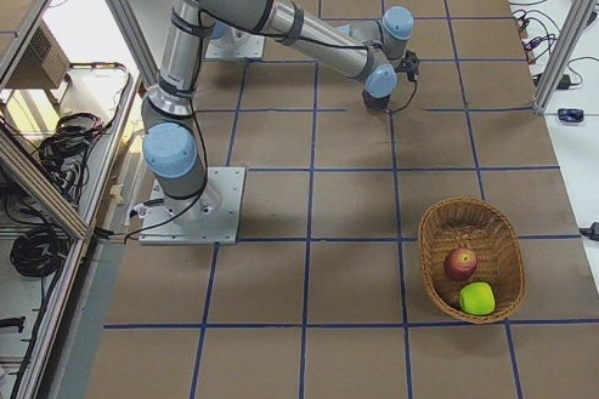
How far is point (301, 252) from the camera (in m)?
1.16
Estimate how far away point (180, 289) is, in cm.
111.5
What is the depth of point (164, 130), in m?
1.05
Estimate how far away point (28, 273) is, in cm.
186.6
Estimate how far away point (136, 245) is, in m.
1.18
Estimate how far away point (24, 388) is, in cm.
165.0
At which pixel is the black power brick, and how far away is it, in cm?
(598, 231), 126.1 cm
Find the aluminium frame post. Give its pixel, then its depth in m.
(586, 3), 1.102 m
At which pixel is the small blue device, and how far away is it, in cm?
(564, 114), 149.4 cm
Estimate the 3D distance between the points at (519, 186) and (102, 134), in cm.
205.6
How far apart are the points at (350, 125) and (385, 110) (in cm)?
11.7
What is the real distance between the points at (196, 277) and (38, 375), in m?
1.04
